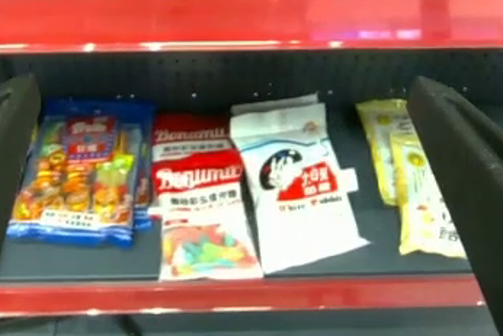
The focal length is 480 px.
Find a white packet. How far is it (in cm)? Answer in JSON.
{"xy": [306, 221], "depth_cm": 60.6}
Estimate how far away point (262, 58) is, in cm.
71.0
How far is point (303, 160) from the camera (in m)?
0.645
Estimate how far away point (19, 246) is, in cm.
60.2
